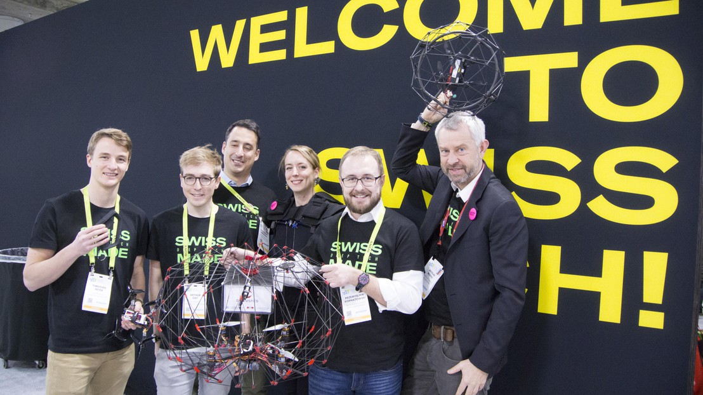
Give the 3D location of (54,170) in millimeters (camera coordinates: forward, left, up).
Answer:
(4750, 3127, 284)

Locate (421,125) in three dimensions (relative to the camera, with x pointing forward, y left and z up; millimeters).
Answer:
(2256, -351, 361)

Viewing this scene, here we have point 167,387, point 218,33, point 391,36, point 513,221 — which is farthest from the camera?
point 218,33

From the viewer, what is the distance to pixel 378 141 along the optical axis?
2762 mm

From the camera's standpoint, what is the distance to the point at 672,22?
208cm

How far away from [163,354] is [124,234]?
24.7 inches

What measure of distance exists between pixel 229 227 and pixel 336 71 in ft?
4.20

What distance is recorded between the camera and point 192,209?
2289 mm

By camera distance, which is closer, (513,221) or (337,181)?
(513,221)

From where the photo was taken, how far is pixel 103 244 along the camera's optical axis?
86.7 inches

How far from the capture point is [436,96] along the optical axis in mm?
2061

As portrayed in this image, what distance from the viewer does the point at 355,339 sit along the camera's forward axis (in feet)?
6.42

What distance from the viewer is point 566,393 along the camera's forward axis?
225 centimetres

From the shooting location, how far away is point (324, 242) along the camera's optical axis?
2086mm

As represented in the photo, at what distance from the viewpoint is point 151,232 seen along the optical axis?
7.69ft

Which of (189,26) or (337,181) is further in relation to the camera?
(189,26)

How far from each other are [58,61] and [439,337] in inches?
185

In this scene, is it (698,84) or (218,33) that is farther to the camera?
(218,33)

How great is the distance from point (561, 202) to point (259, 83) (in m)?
2.17

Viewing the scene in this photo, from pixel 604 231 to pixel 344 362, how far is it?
1.39m

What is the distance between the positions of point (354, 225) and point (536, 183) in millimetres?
985

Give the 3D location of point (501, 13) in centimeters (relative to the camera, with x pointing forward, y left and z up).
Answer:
(243, -81, 99)

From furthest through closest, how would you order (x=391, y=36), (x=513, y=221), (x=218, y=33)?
(x=218, y=33)
(x=391, y=36)
(x=513, y=221)
